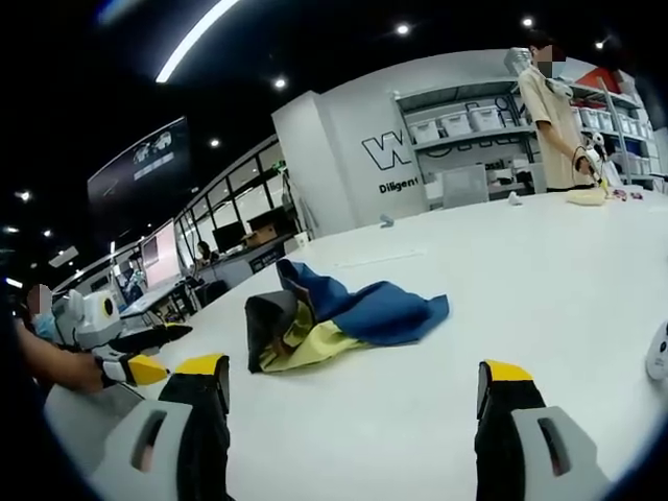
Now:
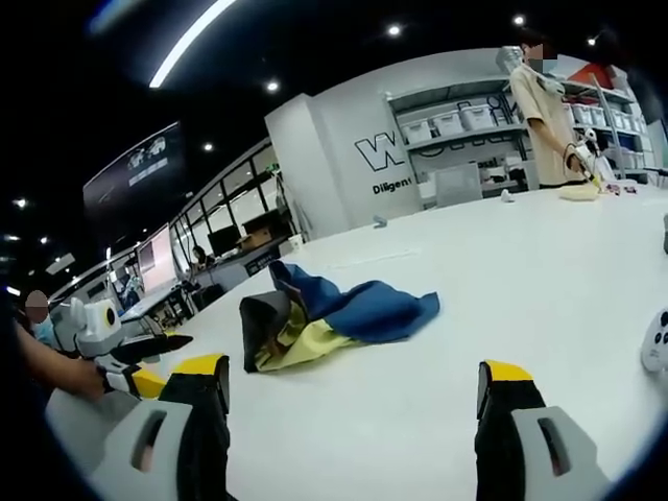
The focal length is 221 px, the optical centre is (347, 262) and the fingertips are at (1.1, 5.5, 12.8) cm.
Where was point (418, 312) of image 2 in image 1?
[427, 315]
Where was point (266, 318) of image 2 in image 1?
[272, 318]
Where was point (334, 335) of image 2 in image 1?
[342, 337]
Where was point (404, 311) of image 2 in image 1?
[413, 313]
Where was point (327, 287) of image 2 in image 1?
[335, 287]
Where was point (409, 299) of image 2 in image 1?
[418, 301]
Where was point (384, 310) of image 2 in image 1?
[393, 312]
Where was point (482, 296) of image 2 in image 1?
[490, 299]
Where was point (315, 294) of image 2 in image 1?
[323, 294]
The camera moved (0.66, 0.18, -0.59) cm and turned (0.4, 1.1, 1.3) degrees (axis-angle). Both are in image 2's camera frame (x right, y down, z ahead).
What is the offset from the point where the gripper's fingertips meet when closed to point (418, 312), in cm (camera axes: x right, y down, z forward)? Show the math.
In image 1: (427, 315)
Lens distortion: small
Without the rotation = (427, 315) rotated by (-0.4, -1.1, -1.3) degrees = (424, 314)
Parallax in x = 424 - 418 = 6 px, too small to triangulate
Estimated depth ≈ 28.1 cm
Right of the camera ≈ 9.5 cm
Down from the camera ≈ 6.8 cm
Offset = (right, down, depth) - fingertips = (9.5, 6.8, 28.1) - (1.1, 5.5, 12.8) = (8.4, 1.3, 15.3) cm
Between the fingers? no
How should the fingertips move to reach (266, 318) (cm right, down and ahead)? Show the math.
In image 1: (272, 318)
Lens distortion: small
Without the rotation = (272, 318) rotated by (-0.4, -1.1, -1.3) degrees = (268, 322)
Parallax in y = 322 - 318 = 4 px, too small to triangulate
Estimated depth ≈ 25.7 cm
Right of the camera ≈ -10.0 cm
Down from the camera ≈ 7.1 cm
Offset = (right, down, depth) - fingertips = (-10.0, 7.1, 25.7) - (1.1, 5.5, 12.8) = (-11.1, 1.6, 12.9) cm
Between the fingers? no
